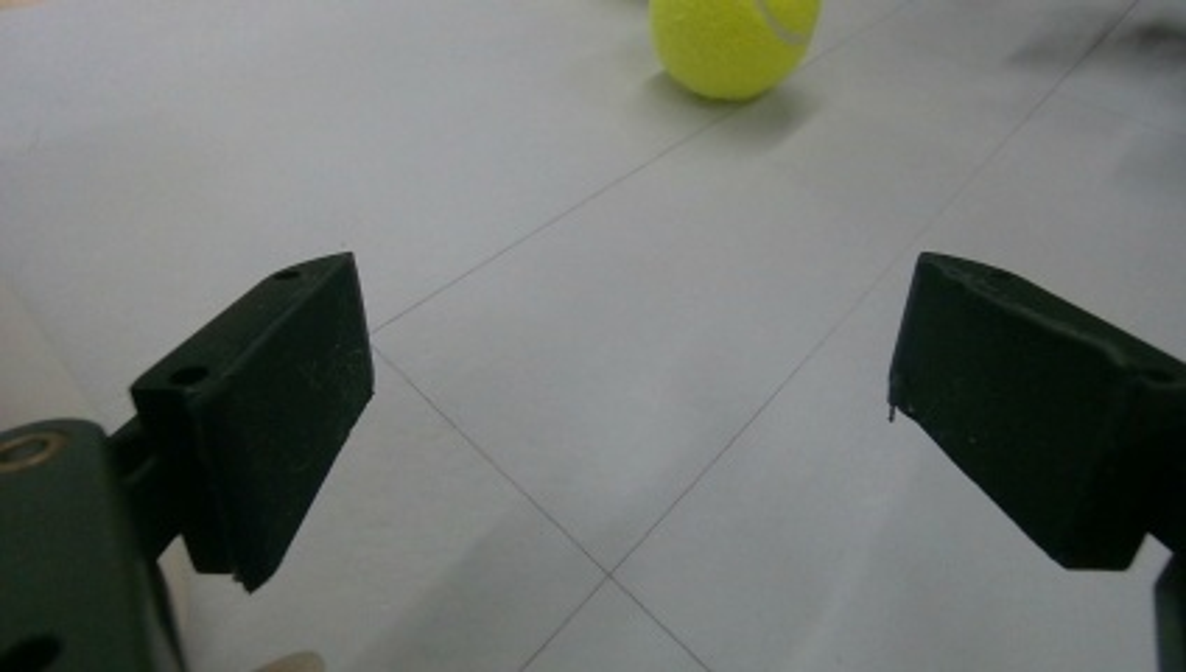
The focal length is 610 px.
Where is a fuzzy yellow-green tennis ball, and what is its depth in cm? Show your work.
Location: (731, 43)
Edges: (658, 50), (804, 50)
Size in pixels = 804 - 658 = 146 px
Real size ~ 5.6 cm
Distance from the camera = focal length * real size / size in pixels = 610 * 5.6 / 146 = 23.4 cm
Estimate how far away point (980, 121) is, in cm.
26.1
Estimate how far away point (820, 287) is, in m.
0.187
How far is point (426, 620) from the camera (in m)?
0.117
